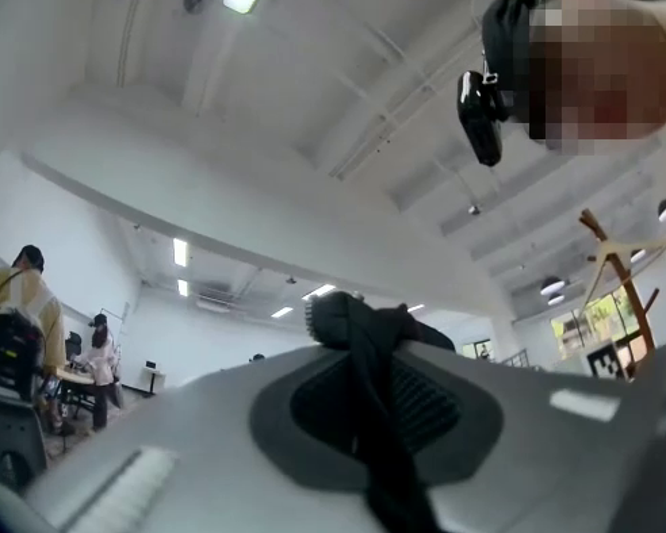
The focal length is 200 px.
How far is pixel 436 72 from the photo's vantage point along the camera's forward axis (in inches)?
46.75

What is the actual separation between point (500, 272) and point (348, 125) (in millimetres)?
6005

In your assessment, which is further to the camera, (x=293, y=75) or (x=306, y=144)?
(x=306, y=144)

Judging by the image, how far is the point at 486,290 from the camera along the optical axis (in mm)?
4541

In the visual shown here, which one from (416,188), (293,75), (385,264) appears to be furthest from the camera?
(416,188)

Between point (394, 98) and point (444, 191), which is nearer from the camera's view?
point (394, 98)

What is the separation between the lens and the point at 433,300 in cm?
283.5

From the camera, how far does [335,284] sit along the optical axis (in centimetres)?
213.5

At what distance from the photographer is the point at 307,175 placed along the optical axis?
2.177m

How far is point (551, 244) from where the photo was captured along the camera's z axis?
3.742 metres

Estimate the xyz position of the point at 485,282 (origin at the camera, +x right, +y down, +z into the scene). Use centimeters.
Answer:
(410.7, 54.3, 467.0)

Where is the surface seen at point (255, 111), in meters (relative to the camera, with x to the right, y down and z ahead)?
(-0.880, -1.579, 1.754)

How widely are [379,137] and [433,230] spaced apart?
2470 mm

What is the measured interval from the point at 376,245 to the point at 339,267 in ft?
2.341

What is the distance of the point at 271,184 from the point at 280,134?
27.89 inches

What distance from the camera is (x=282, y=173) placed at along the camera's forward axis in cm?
198.1

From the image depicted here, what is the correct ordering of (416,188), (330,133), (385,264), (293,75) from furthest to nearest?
(416,188) → (385,264) → (330,133) → (293,75)

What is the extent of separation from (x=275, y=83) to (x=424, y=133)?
1772mm

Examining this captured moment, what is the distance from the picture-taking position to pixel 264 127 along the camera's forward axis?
6.346 ft

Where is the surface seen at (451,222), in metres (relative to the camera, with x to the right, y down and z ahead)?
(2.460, -0.884, 3.729)

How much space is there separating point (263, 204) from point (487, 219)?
424.0 cm

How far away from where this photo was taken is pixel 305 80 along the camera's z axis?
1.468 metres

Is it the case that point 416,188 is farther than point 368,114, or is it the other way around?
point 416,188
